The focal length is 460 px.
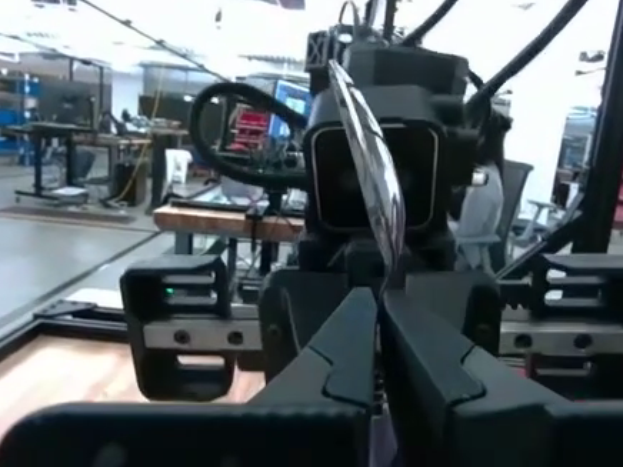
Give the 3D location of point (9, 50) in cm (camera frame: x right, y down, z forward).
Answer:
(-335.6, -203.8, 528.6)

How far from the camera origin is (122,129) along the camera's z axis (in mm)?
5349

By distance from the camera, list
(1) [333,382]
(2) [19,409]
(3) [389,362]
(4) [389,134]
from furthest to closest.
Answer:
(2) [19,409] → (4) [389,134] → (3) [389,362] → (1) [333,382]

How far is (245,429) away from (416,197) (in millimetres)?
144

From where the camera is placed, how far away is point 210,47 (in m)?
5.123

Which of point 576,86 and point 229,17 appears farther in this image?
point 229,17

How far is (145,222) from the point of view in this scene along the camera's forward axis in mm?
5028

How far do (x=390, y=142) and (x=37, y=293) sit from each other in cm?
342.0

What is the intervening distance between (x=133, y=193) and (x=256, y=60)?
2.052m

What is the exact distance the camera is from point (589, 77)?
154.46 inches

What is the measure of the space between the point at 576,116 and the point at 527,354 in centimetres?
464.5

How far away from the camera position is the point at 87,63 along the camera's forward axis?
5.233 m

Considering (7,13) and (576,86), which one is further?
(7,13)

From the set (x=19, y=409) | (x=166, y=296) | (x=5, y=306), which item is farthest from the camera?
(x=5, y=306)

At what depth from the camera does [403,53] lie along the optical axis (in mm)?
207

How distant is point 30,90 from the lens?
5.317m

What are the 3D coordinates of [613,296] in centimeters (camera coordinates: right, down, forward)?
(10.7, 2.2, 15.6)

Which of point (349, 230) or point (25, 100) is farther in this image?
point (25, 100)

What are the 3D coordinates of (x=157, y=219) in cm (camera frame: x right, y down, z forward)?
(-53.9, -5.1, 166.6)

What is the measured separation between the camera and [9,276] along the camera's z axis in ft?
10.812

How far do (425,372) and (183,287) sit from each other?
0.126 metres

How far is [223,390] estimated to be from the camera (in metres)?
0.191

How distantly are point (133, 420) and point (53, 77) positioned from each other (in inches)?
245.38
